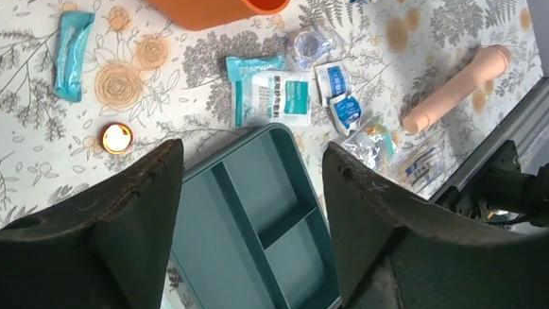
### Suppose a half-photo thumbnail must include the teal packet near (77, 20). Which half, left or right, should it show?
Left

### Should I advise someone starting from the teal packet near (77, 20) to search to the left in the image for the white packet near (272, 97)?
No

